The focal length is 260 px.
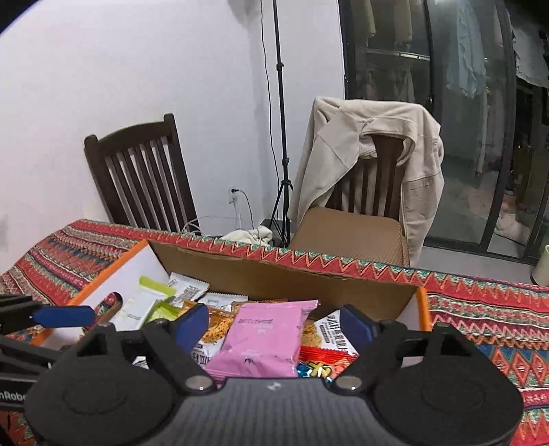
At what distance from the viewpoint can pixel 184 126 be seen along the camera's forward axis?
0.972 m

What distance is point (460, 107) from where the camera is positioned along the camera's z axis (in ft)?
4.022

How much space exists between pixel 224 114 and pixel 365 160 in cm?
80.9

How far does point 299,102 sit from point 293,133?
8.02 inches

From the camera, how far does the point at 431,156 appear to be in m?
0.722

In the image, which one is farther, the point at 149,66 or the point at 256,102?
the point at 256,102

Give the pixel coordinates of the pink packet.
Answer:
[263,338]

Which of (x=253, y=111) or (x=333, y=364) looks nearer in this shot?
(x=333, y=364)

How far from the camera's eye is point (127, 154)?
0.702 metres

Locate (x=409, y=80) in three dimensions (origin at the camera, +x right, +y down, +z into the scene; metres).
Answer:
(0.860, -1.073, 1.199)

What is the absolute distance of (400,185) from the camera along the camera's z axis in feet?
2.750

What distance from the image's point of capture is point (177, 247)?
0.961ft

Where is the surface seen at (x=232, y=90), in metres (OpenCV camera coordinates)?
(-0.242, -0.898, 1.234)

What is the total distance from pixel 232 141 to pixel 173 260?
1220 millimetres

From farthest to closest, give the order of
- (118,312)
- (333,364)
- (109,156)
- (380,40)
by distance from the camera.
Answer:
1. (380,40)
2. (109,156)
3. (118,312)
4. (333,364)

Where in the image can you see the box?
(275, 278)

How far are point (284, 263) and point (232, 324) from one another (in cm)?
16.0

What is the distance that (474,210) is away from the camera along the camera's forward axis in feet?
4.663

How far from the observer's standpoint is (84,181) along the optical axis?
59.6cm
